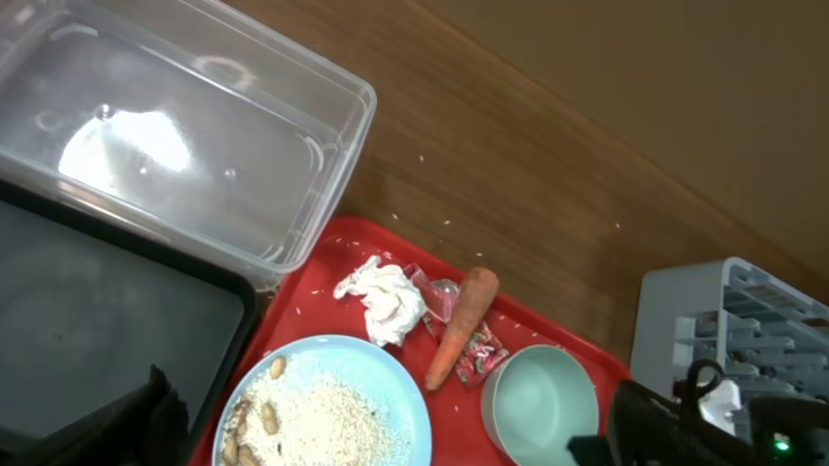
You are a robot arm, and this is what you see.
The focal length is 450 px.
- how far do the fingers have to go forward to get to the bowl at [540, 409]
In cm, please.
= 27
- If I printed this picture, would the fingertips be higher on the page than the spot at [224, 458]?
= Yes
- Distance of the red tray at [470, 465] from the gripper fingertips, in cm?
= 38
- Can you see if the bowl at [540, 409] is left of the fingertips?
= No
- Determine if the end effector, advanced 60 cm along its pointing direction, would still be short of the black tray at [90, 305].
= No
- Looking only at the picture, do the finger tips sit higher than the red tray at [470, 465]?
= Yes
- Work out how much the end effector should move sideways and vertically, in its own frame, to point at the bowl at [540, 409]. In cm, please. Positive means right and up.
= (15, -29)
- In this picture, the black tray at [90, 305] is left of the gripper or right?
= left
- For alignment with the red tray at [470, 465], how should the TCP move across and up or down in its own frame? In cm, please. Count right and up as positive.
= (7, -30)
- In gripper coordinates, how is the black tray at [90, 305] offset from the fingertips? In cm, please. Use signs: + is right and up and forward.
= (-25, -13, 23)
